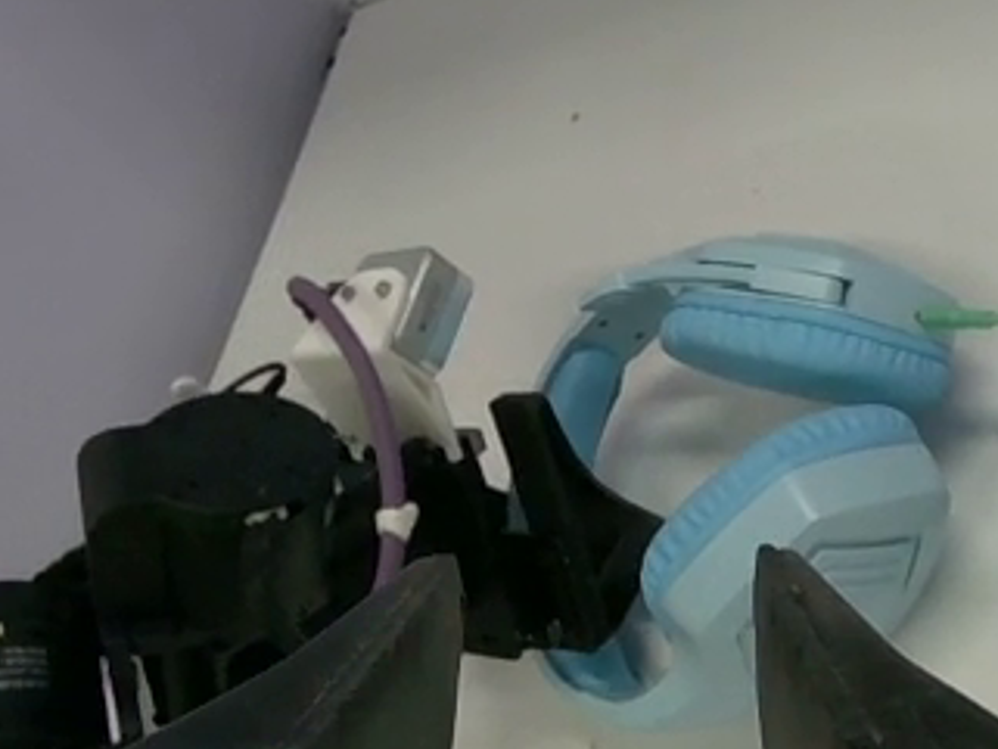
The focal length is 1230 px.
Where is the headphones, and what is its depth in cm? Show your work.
Pixel: (813, 318)
Endpoints: (747, 237), (747, 710)
Apparent span = 710 − 237 = 473 px
Actual span ≈ 16.2 cm
Distance = focal length × actual span ÷ apparent span = 1230 × 16.2 ÷ 473 = 42.1 cm
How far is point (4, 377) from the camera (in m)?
0.807
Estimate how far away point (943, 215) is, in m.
0.496
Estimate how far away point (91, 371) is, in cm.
84.8
